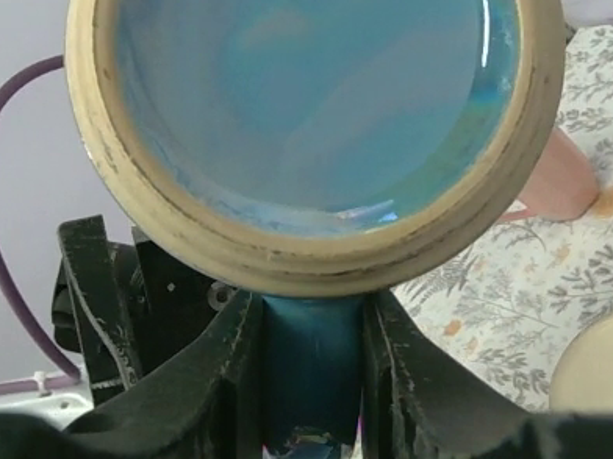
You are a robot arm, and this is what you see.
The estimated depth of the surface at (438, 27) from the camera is 0.106 metres.
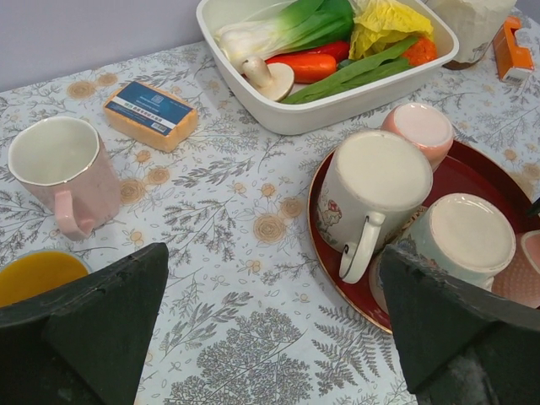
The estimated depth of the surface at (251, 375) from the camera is 0.357 metres.
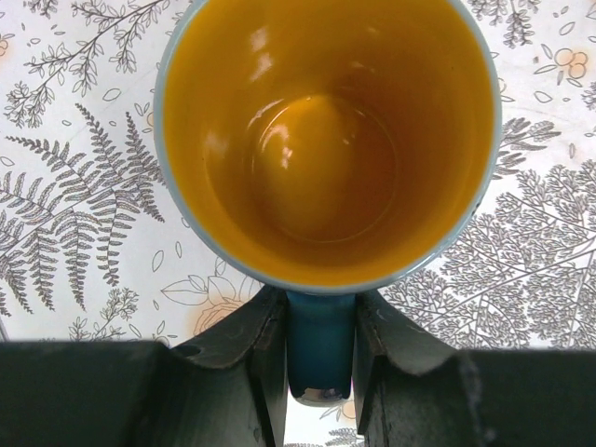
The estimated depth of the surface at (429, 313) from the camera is 0.208 metres.
